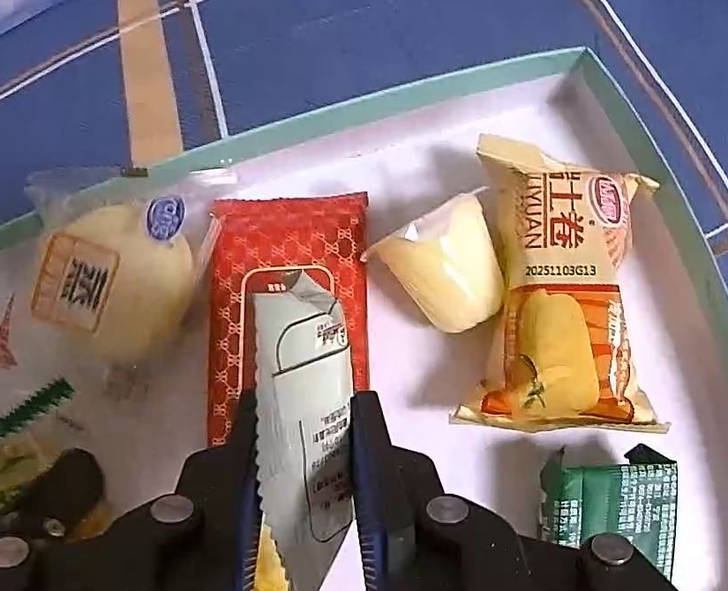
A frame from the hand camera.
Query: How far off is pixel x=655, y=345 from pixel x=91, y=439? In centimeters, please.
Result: roughly 21.2cm
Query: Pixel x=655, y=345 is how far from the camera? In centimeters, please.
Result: roughly 17.9cm
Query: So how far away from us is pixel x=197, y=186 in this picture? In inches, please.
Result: roughly 7.7in
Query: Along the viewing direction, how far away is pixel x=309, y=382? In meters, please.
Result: roughly 0.101m
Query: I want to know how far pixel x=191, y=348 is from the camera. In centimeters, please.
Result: roughly 19.3cm
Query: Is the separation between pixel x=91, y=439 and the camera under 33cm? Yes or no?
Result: yes
